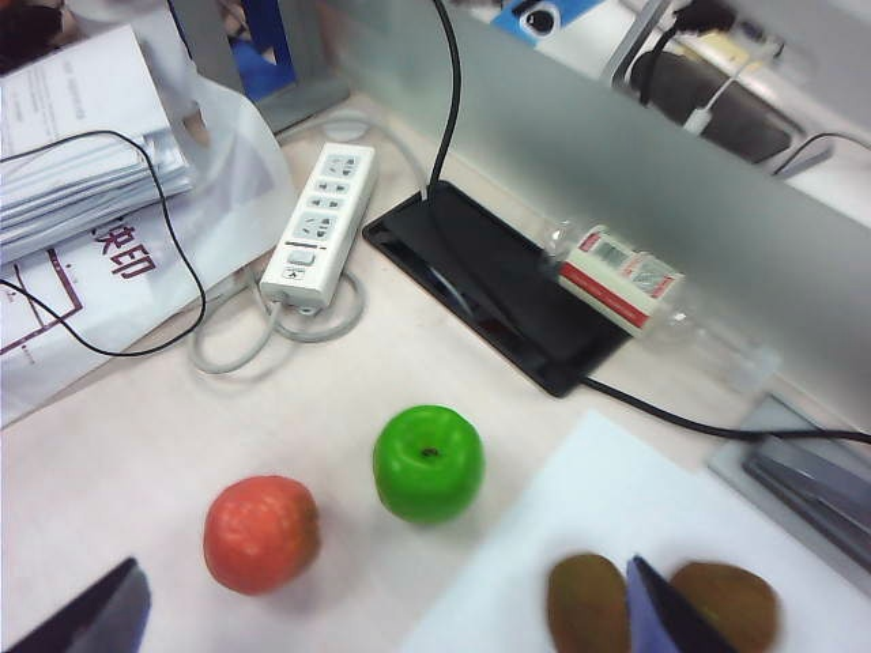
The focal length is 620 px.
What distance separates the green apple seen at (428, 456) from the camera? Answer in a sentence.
I'd say 410 mm.

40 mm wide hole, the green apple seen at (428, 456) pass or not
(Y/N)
N

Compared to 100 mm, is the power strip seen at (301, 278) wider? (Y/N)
N

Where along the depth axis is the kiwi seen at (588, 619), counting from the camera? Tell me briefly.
Depth: 372 mm.

